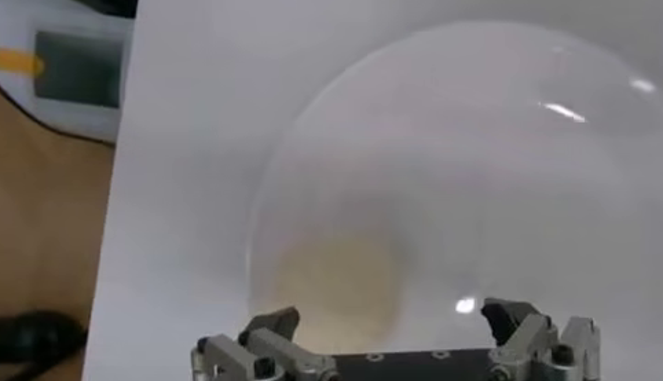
Q1. How far is pixel <238, 176> away from the plate near <516, 153>? Tell me briefly.
A1. Somewhere around 19.0 cm.

Q2. Is the plate near <516, 153> nearer than 10 cm to the camera or not?
A2. No

Q3. How far back from the lens is the blurred baozi near <333, 277>? Answer in a sentence.
A3. The depth is 30.5 cm.

Q4. Checking: how far is pixel <229, 260> from my camera right now? Tell me briefly.
A4. Depth: 31.4 cm.

Q5. Say how far pixel <343, 288> is from the blurred baozi near <333, 277>. Tell me briefly.
A5. Close to 1.0 cm.

Q6. Work out how far pixel <238, 176> is from the camera's viewpoint. Tell me briefly.
A6. 31.7 cm, roughly.

